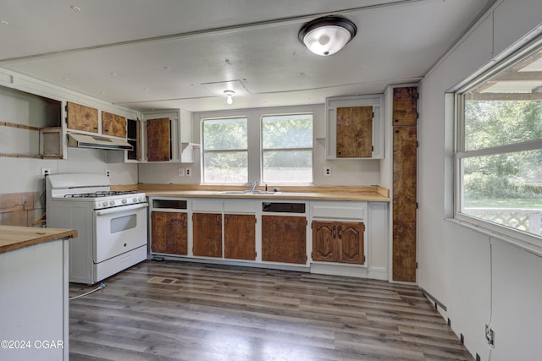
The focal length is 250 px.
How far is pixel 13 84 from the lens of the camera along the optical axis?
2.54m

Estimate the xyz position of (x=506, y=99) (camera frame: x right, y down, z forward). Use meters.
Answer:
(1.44, -0.50, 1.55)

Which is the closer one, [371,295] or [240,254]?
[371,295]

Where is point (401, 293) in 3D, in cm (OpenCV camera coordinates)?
(137, 119, 267)

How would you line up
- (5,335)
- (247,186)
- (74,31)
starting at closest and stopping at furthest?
(5,335)
(74,31)
(247,186)

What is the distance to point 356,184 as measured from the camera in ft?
12.1

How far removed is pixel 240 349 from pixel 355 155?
2538 millimetres

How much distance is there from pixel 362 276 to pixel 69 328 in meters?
2.93

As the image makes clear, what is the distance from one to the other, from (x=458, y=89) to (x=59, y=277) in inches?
122

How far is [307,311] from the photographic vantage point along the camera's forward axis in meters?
2.30

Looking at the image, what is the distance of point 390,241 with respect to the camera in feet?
9.64

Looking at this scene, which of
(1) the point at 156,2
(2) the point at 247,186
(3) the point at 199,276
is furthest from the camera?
(2) the point at 247,186

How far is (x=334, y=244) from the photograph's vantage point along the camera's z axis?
3.10 meters

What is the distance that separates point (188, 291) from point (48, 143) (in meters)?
2.37

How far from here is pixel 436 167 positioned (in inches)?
91.7

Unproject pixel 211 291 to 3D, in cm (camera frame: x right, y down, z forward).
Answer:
(-64, 119, 271)

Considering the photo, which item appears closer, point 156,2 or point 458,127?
point 156,2

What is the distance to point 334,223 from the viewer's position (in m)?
3.11

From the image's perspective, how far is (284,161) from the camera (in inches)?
157

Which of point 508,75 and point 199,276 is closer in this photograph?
point 508,75

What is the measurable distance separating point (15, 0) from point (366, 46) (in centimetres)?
232

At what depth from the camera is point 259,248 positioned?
10.9 feet

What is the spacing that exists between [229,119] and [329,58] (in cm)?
231
